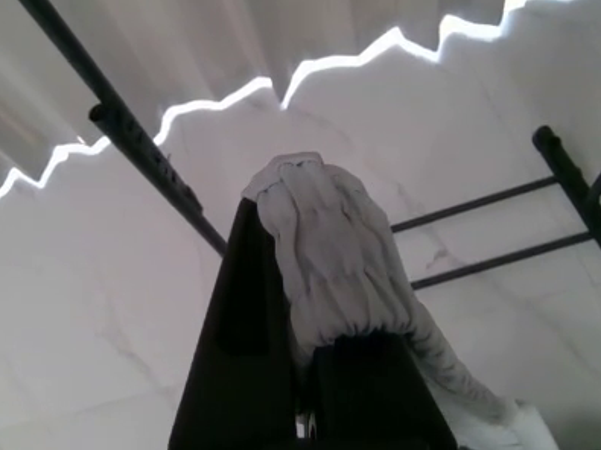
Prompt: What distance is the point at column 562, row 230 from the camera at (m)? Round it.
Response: 1.1 meters

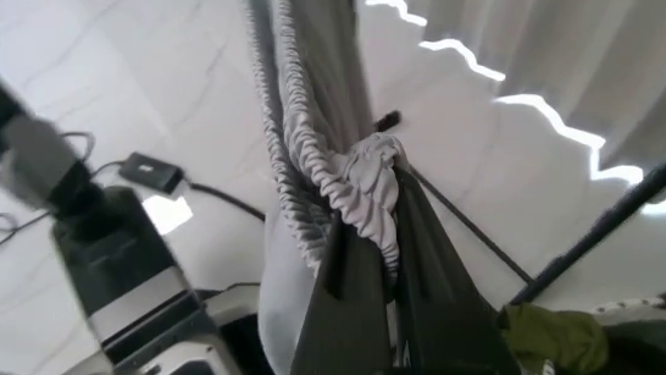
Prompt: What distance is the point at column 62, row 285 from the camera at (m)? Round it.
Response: 1.2 meters

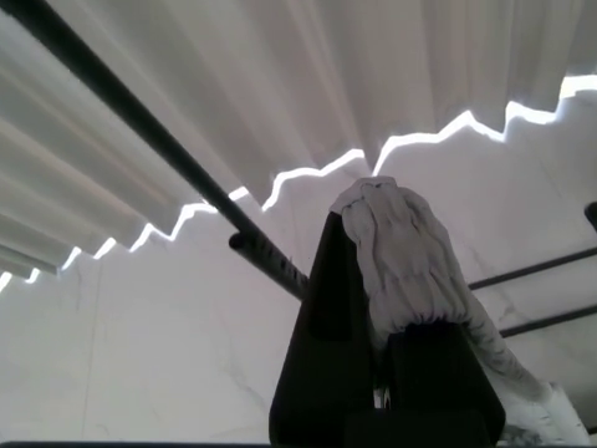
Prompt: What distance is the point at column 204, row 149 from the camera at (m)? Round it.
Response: 1.2 meters

